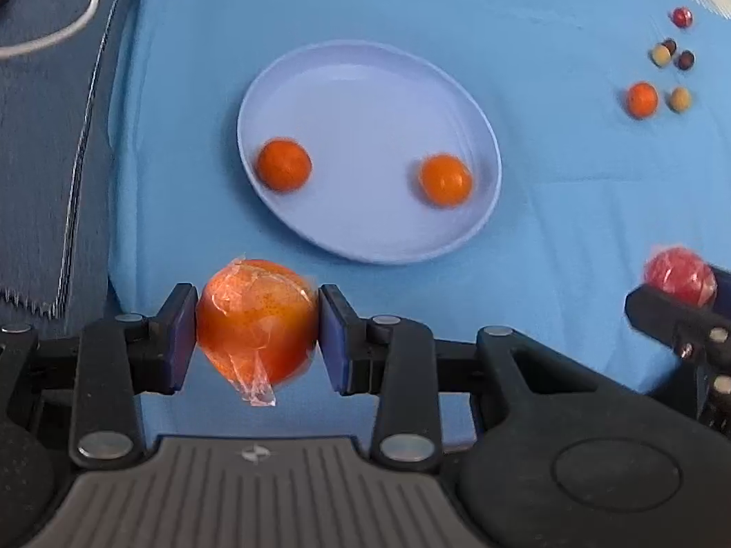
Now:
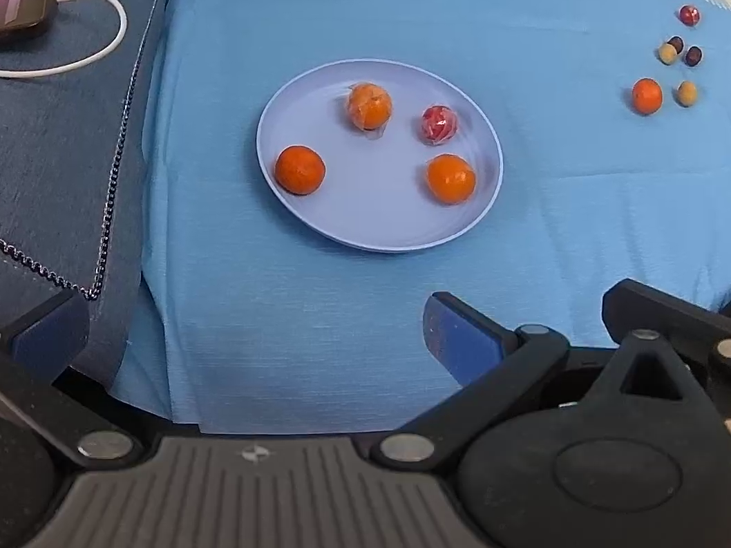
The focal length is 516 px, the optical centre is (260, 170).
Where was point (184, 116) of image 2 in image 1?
[156, 97]
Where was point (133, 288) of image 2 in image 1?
[100, 300]
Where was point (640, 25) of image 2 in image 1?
[633, 23]
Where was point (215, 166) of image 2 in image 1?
[190, 155]
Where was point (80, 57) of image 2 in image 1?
[43, 32]
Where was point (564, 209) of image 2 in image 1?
[559, 216]
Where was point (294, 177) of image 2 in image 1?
[279, 174]
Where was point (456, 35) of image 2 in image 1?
[449, 21]
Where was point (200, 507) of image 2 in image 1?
on the gripper
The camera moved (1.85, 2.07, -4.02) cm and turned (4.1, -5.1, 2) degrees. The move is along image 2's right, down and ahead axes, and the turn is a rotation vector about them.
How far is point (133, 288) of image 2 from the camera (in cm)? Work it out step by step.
In image 1: (100, 300)
Lens distortion: too large to triangulate
Depth by eye ≈ 33.1 cm
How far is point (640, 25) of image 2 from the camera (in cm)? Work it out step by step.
In image 1: (633, 23)
Lens distortion: too large to triangulate
Depth by eye ≈ 53.9 cm
